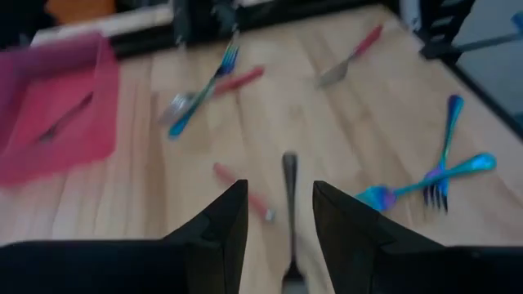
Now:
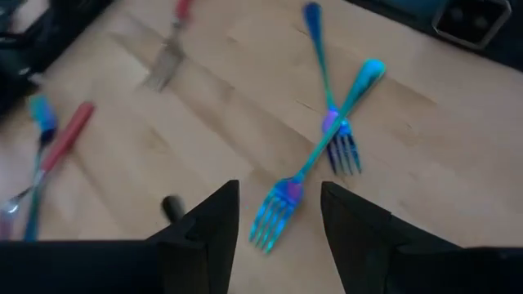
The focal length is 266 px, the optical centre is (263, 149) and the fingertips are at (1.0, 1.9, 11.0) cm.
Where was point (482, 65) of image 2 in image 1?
out of view
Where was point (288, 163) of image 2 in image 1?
[388, 182]
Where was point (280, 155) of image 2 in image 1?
[384, 173]
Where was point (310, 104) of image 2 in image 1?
[424, 156]
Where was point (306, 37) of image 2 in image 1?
[442, 116]
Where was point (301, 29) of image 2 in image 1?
[442, 110]
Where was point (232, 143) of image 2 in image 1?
[353, 146]
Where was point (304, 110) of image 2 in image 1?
[417, 157]
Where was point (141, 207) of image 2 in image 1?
[267, 152]
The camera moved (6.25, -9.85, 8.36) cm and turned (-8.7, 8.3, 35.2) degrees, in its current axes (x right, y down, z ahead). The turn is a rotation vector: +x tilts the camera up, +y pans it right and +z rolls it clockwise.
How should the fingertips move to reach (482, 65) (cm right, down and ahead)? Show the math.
Same point in image 1: out of view, so can't triangulate
Depth: about 22.7 cm
Right of the camera: about 19.0 cm
Down from the camera: about -7.3 cm
From the fingertips = (right, down, depth) - fingertips = (19.0, -7.3, 22.7) - (1.0, 1.9, 11.0) = (18.0, -9.2, 11.7) cm
Would closing now pinch that exact spot? no
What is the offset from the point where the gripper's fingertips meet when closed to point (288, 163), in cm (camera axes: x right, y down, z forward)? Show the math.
Same point in image 1: (388, 182)
Lens distortion: small
Without the rotation = (388, 182) rotated by (8.7, -8.3, -35.2) degrees = (332, 80)
Shift in y = 80 - 163 = -83 px
Pixels from centre = 80 - 149 = -69 px
Depth = (focal length * move down - pixels from centre * move ahead) / shift = (266 * (-9.85) - (-69) * 8.36) / (-83) = (-2620.1 - (-576.84)) / (-83) = -2043.26 / (-83) = 24.6 cm
Right of the camera = (x - centre x) * depth / focal length = (288 - 263) * 24.6 / 266 = 2.3 cm
Down from the camera = (y - centre y) * depth / focal length = (163 - 149) * 24.6 / 266 = 1.3 cm
From the fingertips = (right, down, depth) - fingertips = (2.3, 1.3, 24.6) - (1.0, 1.9, 11.0) = (1.3, -0.6, 13.6) cm
Would closing now pinch that exact spot? no
